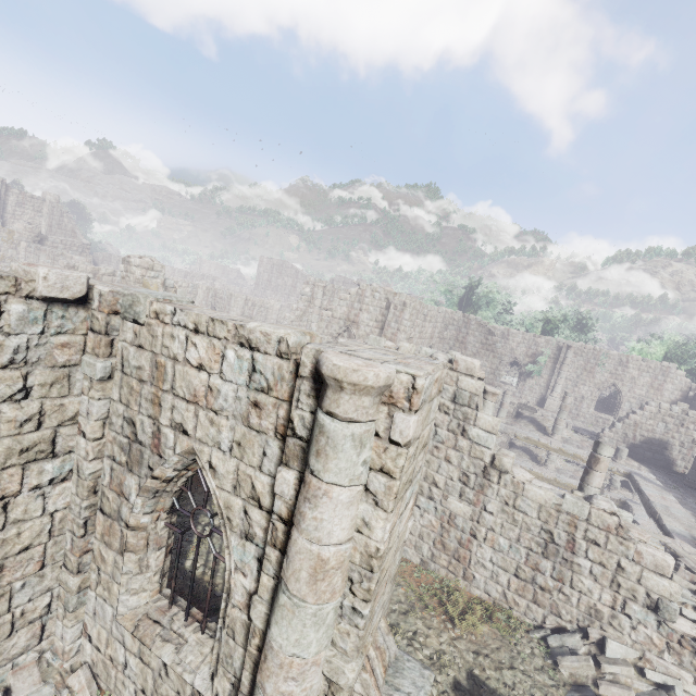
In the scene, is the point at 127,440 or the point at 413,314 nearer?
the point at 127,440

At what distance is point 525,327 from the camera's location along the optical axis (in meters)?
40.1

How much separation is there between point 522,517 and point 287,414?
310 inches

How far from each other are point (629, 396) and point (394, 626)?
33.3 meters

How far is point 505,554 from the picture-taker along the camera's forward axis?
9023 mm

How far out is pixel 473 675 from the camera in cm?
721

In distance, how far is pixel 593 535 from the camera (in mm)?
8180

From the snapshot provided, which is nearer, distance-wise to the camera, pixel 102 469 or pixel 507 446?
pixel 102 469

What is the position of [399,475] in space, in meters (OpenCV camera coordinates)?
(0.48, 1.19, 3.23)

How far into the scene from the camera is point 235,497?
4.43 metres

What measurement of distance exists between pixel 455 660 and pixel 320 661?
5.83 m

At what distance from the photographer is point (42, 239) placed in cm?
3578

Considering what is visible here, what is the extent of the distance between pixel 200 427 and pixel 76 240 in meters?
45.6

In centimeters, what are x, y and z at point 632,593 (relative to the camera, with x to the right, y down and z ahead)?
(638, 550, 781)

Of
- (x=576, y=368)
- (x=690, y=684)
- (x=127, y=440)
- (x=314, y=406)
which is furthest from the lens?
(x=576, y=368)

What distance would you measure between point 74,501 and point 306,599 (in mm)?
4527

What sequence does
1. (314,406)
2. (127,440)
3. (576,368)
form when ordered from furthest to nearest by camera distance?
(576,368) → (127,440) → (314,406)

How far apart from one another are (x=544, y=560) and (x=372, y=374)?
350 inches

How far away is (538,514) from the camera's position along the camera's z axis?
342 inches

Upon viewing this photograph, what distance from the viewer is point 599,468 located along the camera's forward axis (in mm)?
10406

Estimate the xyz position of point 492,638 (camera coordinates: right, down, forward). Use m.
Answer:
(3.38, 6.82, 8.16)

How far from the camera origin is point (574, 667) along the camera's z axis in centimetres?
757

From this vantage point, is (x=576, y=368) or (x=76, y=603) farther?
(x=576, y=368)
